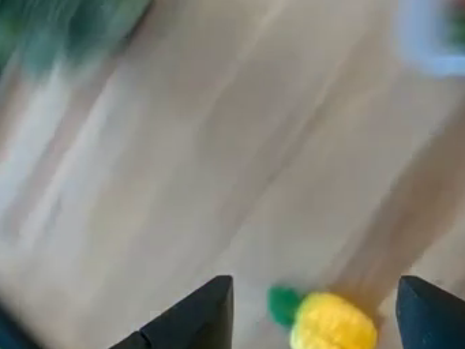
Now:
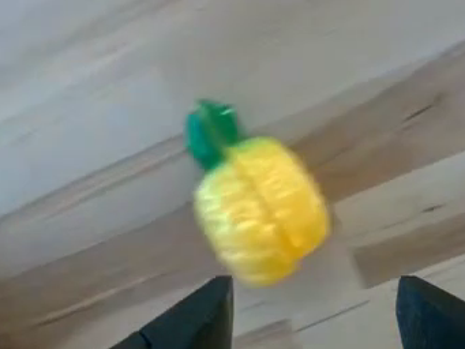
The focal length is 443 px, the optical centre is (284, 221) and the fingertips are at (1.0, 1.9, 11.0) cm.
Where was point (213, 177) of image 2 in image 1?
[293, 333]
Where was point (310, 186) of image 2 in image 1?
[348, 313]
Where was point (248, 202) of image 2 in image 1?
[317, 339]
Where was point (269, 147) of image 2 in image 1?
[317, 300]
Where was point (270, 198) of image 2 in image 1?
[327, 331]
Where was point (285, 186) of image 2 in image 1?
[333, 320]
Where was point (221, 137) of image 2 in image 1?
[288, 306]
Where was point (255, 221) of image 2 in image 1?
[325, 348]
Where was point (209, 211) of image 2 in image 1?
out of view
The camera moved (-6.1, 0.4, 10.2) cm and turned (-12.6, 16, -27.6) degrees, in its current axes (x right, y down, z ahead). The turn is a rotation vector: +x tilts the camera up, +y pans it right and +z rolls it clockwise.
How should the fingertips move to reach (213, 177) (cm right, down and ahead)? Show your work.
In image 1: (293, 333)
Lens distortion: small
With the camera's turn undone = (293, 333) rotated by (12.6, -16, 27.6) degrees = (141, 201)
Disparity in x = 141 − 213 = -72 px
Pixels from centre = 141 − 284 = -143 px
Depth = (focal length × move right − pixels from centre × move ahead) ÷ disparity = (443 × (-6.1) − (-143) × 10.2) ÷ (-72) = (-2702.3 − (-1458.6)) ÷ (-72) = -1243.7 ÷ (-72) = 17.3 cm
Right of the camera = (x − centre x) × depth ÷ focal length = (213 − 284) × 17.3 ÷ 443 = -2.8 cm
Down from the camera = (y − centre y) × depth ÷ focal length = (177 − 221) × 17.3 ÷ 443 = -1.7 cm
From the fingertips = (right, down, depth) − fingertips = (-2.8, -1.7, 17.3) − (1.0, 1.9, 11.0) = (-3.8, -3.6, 6.3) cm
Between the fingers? no
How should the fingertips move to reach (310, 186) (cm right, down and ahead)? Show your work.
In image 1: (348, 313)
Lens distortion: small
With the camera's turn undone = (348, 313) rotated by (12.6, -16, 27.6) degrees = (201, 207)
Disparity in x = 201 − 310 = -109 px
Pixels from centre = 201 − 284 = -83 px
Depth = (focal length × move right − pixels from centre × move ahead) ÷ disparity = (443 × (-6.1) − (-83) × 10.2) ÷ (-109) = (-2702.3 − (-846.6)) ÷ (-109) = -1855.7 ÷ (-109) = 17.0 cm
Right of the camera = (x − centre x) × depth ÷ focal length = (310 − 284) × 17.0 ÷ 443 = 1.0 cm
Down from the camera = (y − centre y) × depth ÷ focal length = (186 − 221) × 17.0 ÷ 443 = -1.3 cm
From the fingertips = (right, down, depth) − fingertips = (1.0, -1.3, 17.0) − (1.0, 1.9, 11.0) = (0.0, -3.2, 6.0) cm
Between the fingers? no
